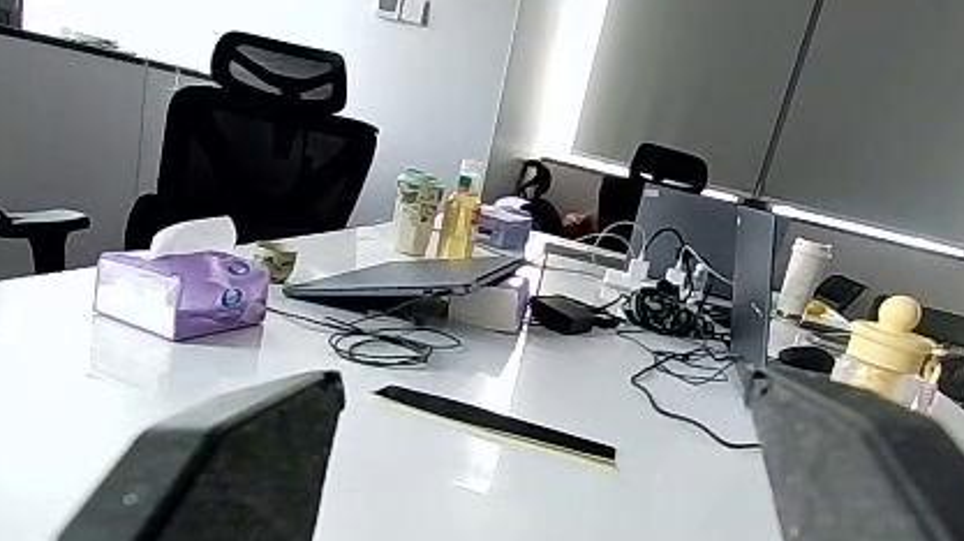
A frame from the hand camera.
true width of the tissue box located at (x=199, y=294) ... 8cm.
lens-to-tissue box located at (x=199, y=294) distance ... 63cm.
